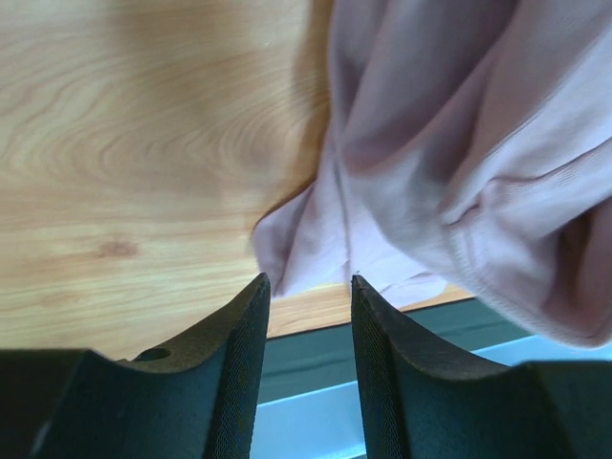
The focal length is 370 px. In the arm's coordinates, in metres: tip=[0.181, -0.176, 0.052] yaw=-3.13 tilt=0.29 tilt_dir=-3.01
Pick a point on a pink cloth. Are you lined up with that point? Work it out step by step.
Pink cloth: pixel (466, 167)
Spot straight below the gripper: (284, 211)
Gap right in the image ≈ 0.041 m
Gap up in the image ≈ 0.061 m
Image right, in the arm's axes = (cos(yaw), sin(yaw)) = (cos(-3.13), sin(-3.13)) = (-1.000, -0.012)
Image up, in the arm's axes = (-sin(yaw), cos(yaw)) = (0.012, -1.000)
Move = gap right × image right + gap up × image up = 0.041 × (-1.000, -0.012) + 0.061 × (0.012, -1.000) = (-0.040, -0.061) m
Target = tip + move = (0.181, -0.176) + (-0.040, -0.061) = (0.141, -0.237) m
Length of the move = √((-0.040)² + (-0.061)²) = 0.073 m
Lined up (within 0.02 m)? 0.073 ≥ 0.02, so no
